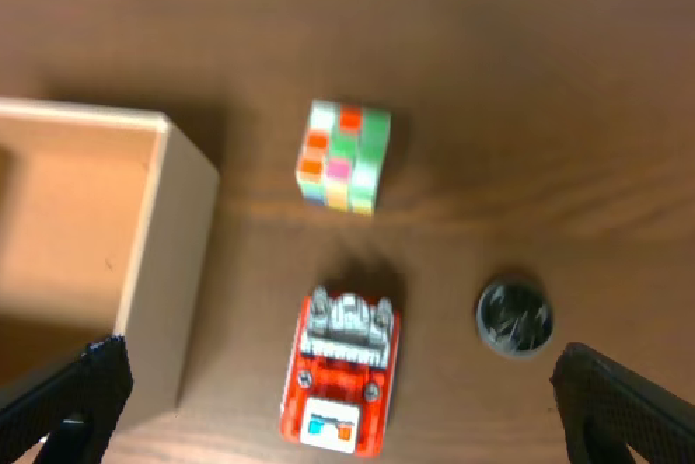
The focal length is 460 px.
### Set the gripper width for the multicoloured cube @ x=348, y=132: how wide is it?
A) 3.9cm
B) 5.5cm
B

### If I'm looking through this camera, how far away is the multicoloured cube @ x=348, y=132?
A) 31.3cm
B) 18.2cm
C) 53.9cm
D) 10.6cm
A

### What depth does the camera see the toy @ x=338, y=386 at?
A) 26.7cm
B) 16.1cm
A

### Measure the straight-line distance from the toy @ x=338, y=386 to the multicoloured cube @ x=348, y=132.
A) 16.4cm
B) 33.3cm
A

